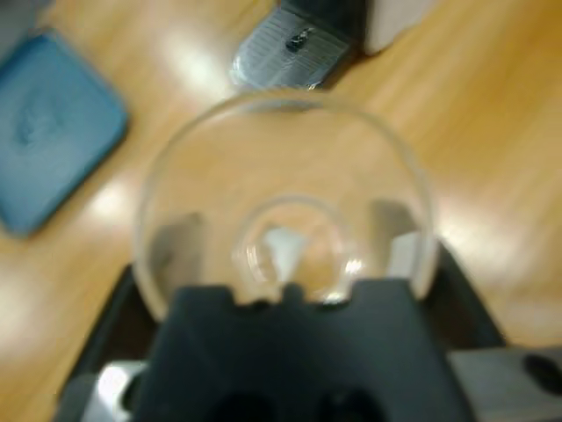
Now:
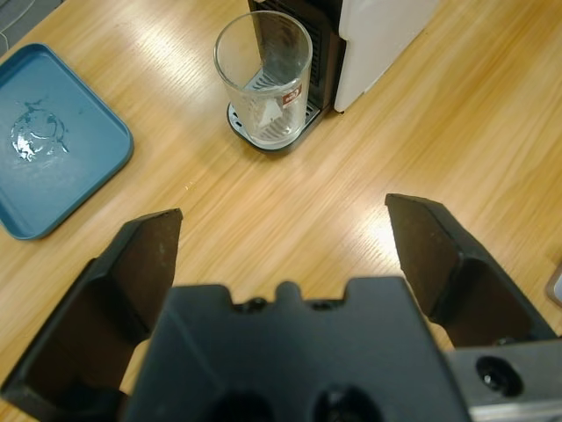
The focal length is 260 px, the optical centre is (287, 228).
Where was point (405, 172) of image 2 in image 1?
[467, 120]
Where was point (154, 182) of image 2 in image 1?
[150, 162]
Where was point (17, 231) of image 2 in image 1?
[10, 226]
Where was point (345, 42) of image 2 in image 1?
out of view
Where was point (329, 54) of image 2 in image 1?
out of view
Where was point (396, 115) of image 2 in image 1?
[446, 52]
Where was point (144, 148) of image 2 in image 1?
[141, 125]
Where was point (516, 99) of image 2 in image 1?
out of view
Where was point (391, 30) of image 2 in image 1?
out of view
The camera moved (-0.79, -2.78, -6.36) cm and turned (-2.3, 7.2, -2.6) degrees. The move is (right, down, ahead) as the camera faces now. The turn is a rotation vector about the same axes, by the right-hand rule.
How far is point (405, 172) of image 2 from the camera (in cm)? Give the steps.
Same point in image 1: (467, 120)
Lens distortion: small
With the camera's turn undone = (467, 120) rotated by (2.3, -7.2, 2.6) degrees = (429, 123)
Disparity in y = 123 - 172 = -49 px
Pixels from centre = 123 - 228 = -105 px
Depth = (focal length · move down - pixels from centre · move ahead) / disparity = (260 · (-2.78) - (-105) · (-6.36)) / (-49) = (-722.8 - 667.8) / (-49) = -1390.6 / (-49) = 28.4 cm
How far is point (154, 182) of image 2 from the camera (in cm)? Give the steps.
Same point in image 1: (150, 162)
Lens distortion: small
With the camera's turn undone = (150, 162) rotated by (2.3, -7.2, 2.6) degrees = (107, 137)
Disparity in x = 107 - 154 = -47 px
Pixels from centre = 107 - 287 = -180 px
Depth = (focal length · move right - pixels from centre · move ahead) / disparity = (260 · (-0.79) - (-180) · (-6.36)) / (-47) = (-205.4 - 1144.8) / (-47) = -1350.2 / (-47) = 28.7 cm
